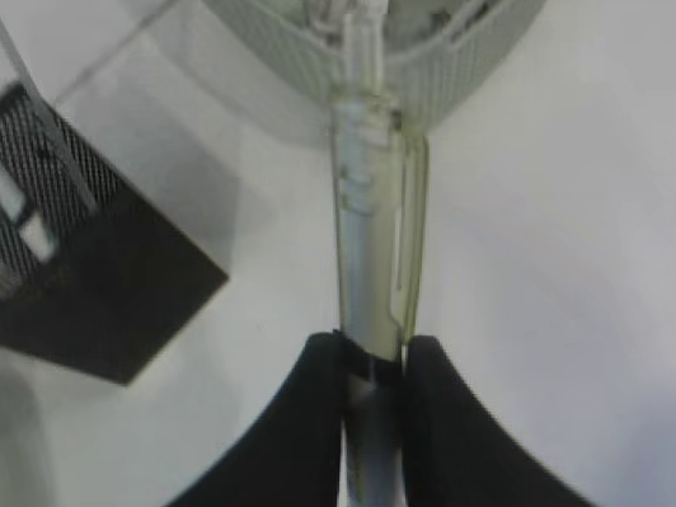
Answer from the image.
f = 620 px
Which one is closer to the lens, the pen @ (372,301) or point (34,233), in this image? The pen @ (372,301).
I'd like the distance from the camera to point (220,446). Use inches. 11.8 inches.
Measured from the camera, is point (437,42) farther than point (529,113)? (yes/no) No.
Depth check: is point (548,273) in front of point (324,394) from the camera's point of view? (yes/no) No.
